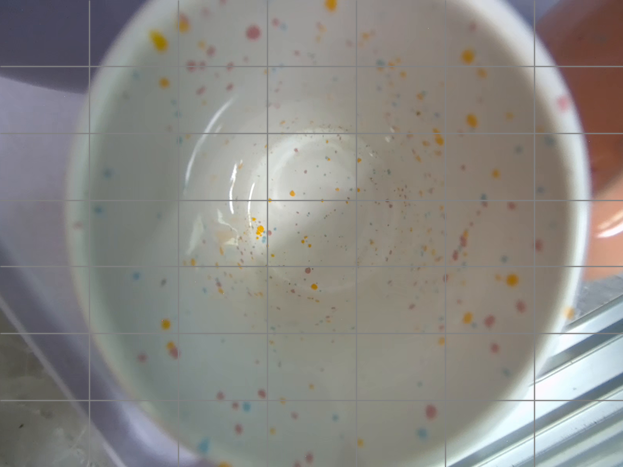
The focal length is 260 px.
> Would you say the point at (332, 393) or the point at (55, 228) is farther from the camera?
the point at (55, 228)
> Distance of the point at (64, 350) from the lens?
about 5.7 inches
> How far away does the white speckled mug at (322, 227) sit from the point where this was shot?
about 5.0 inches
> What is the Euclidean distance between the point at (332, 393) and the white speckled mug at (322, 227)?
about 2.7 inches
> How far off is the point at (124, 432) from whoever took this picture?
about 5.9 inches
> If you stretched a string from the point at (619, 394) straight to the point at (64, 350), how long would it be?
about 12.4 inches
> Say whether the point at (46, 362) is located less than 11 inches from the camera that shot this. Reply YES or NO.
YES
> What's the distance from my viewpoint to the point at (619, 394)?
about 5.9 inches
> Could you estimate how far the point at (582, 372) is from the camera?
about 5.9 inches
